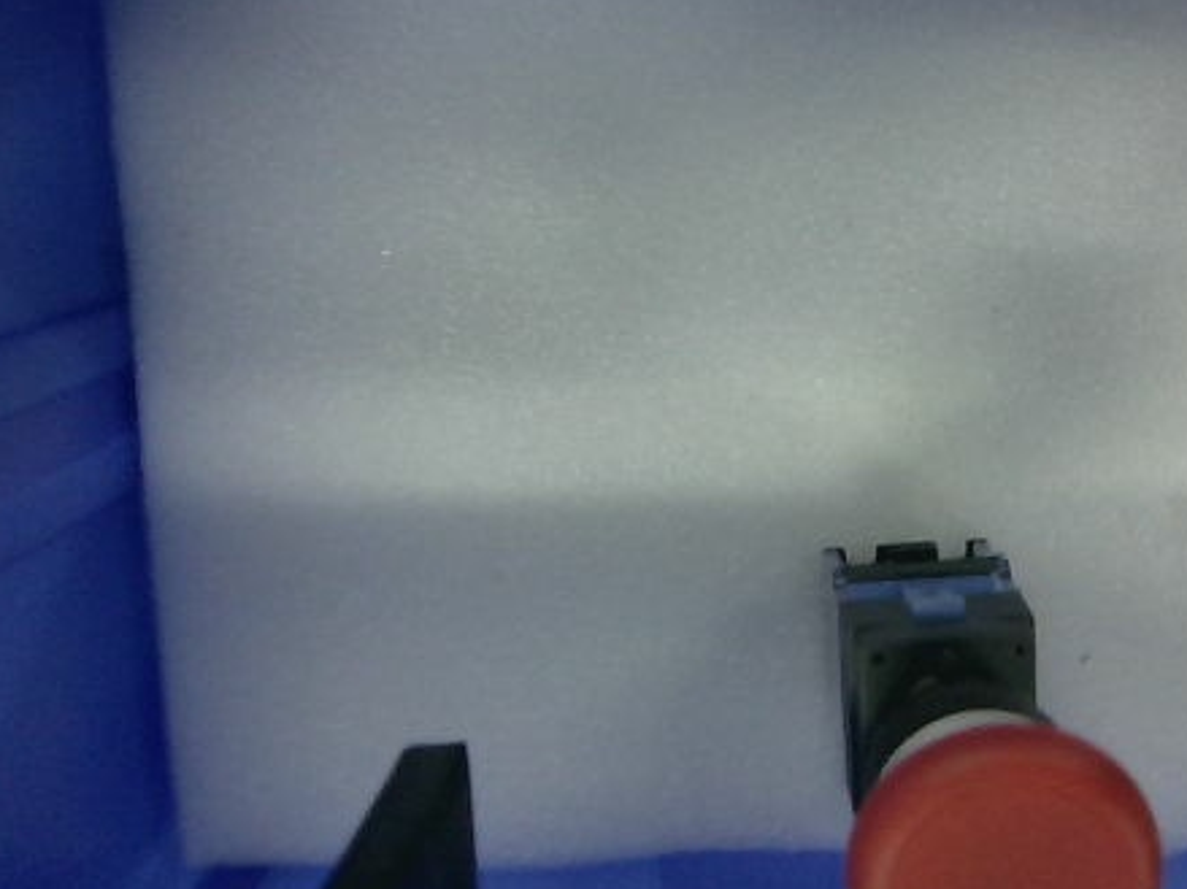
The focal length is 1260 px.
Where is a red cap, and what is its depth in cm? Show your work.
Pixel: (1004, 841)
Opposite edges: (850, 843), (1158, 843)
Span in the image = 1158 - 850 = 308 px
Actual span ≈ 3.8 cm
Depth = focal length * actual span / span in the image = 1260 * 3.8 / 308 = 15.5 cm
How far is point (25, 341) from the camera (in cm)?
18.4
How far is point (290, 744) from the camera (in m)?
0.223
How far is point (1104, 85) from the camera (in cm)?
21.4
